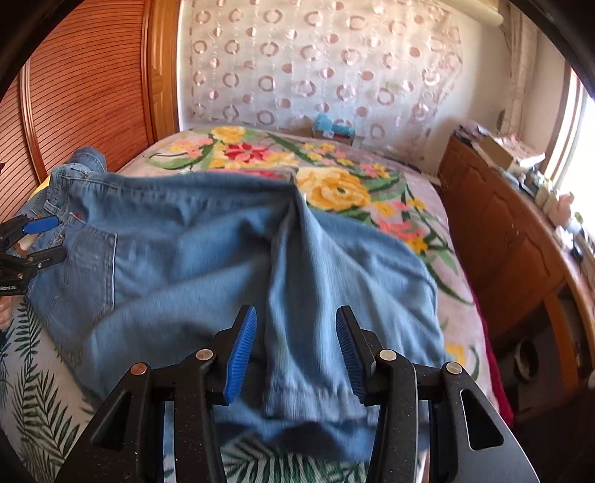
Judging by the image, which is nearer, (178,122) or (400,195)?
(400,195)

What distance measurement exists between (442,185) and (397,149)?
474mm

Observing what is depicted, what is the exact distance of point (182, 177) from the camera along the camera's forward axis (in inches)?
7.54

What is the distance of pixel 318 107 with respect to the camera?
156.8 cm

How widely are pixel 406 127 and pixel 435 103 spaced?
13.19 inches

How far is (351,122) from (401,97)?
45.5 centimetres

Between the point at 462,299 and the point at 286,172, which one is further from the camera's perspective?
the point at 286,172

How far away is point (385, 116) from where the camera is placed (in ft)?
4.80

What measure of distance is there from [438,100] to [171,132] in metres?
2.32

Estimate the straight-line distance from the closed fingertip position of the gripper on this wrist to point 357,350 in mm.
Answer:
55

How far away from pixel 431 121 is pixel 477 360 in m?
1.71

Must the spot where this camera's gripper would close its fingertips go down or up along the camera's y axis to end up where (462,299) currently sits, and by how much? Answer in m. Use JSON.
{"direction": "down", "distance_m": 0.097}

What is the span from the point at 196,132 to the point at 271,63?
35.73 inches

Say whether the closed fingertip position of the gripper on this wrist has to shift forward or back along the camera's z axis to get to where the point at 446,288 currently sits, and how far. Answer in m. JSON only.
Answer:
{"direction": "forward", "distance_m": 0.448}

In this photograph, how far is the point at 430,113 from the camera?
4.319 ft

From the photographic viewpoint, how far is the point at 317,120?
1.62m

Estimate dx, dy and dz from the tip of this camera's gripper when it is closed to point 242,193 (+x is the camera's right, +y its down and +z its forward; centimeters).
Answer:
(-4.9, -9.1, 7.2)

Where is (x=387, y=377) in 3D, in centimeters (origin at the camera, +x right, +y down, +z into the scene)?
(3.0, 4.1, 6.6)

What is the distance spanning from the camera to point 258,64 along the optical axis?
1.36 metres

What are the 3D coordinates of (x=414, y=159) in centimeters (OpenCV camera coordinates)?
(96.9, -77.3, 162.0)

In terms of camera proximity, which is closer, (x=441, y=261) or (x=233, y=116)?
(x=441, y=261)

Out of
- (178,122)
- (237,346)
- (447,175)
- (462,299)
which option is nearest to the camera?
(237,346)

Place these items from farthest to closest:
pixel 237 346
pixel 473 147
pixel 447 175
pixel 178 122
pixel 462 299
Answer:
1. pixel 178 122
2. pixel 447 175
3. pixel 473 147
4. pixel 462 299
5. pixel 237 346

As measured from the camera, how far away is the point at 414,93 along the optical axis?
4.095 feet

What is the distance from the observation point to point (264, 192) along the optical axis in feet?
0.67

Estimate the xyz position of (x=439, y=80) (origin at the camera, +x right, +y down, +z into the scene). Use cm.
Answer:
(106.2, -127.9, 110.7)

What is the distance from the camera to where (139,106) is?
81.1 cm
